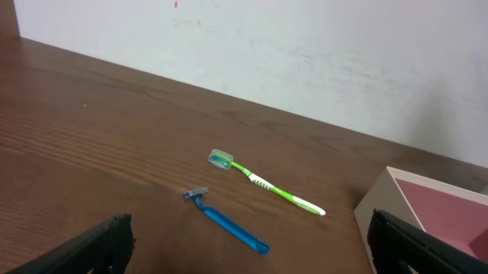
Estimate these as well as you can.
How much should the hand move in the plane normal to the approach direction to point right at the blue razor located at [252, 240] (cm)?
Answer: right 0.8 cm, down 15.4 cm
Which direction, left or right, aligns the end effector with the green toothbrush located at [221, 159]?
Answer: left
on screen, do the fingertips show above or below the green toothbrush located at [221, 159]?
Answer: below
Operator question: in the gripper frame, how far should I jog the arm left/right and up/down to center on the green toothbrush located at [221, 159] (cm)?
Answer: left 3.6 cm, down 12.3 cm
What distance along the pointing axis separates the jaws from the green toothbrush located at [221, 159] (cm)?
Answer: 25.2 cm
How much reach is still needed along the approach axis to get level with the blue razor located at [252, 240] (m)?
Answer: 0.128 m
